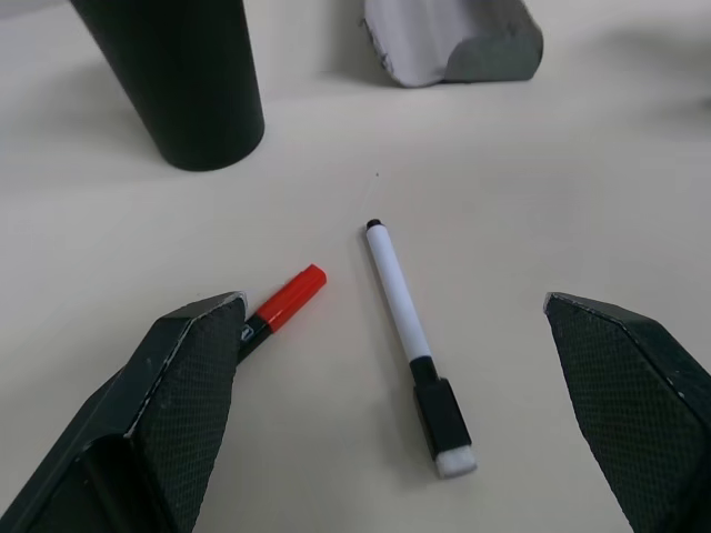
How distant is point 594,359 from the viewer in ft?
0.271

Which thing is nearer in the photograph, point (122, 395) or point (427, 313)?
point (122, 395)

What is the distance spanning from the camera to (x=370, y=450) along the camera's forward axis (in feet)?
0.496

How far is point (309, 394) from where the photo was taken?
0.164 metres

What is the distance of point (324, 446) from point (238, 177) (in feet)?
0.482

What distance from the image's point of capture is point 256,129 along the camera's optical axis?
0.238m

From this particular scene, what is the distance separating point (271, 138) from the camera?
25.1cm

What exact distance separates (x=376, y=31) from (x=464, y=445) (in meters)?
0.242

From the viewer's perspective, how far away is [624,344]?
0.073 metres

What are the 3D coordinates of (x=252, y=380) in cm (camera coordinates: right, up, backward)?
(-3.9, -4.2, -16.7)

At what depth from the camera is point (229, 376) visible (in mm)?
92

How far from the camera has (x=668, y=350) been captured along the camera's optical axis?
0.069 meters

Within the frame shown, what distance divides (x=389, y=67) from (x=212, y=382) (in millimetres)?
244

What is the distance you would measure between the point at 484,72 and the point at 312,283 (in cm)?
18.2

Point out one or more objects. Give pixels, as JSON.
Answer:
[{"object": "case", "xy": [450, 39]}]

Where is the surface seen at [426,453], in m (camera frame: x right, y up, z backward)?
(0.024, -0.063, -0.150)

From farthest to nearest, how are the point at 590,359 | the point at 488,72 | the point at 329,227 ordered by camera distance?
the point at 488,72 → the point at 329,227 → the point at 590,359

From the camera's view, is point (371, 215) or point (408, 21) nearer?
point (371, 215)
